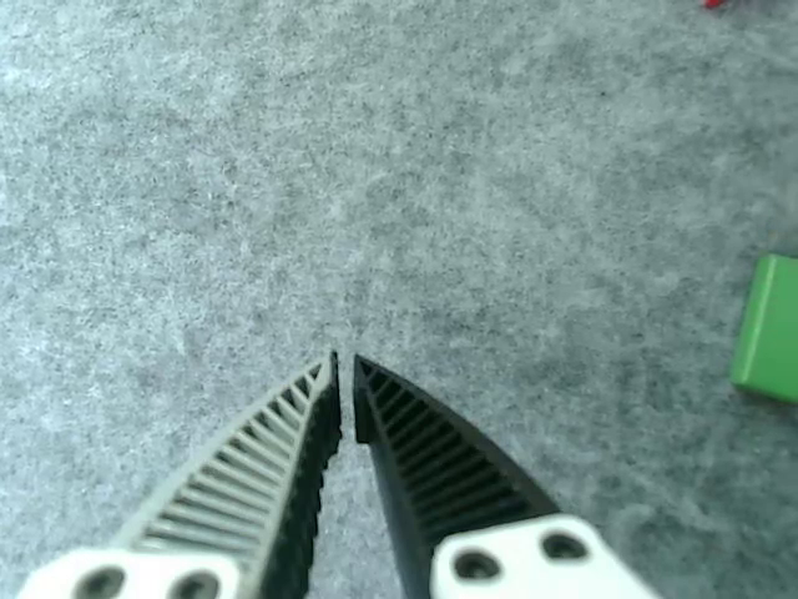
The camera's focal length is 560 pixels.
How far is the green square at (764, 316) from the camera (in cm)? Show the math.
True size ≈ 3.4 cm
Opposite edges: (764, 257), (764, 394)
Apparent size = 394 - 257 = 137 px
Depth = focal length * true size / apparent size = 560 * 3.4 / 137 = 13.9 cm
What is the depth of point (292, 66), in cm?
17.0
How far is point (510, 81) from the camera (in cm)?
16.0
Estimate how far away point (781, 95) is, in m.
0.15
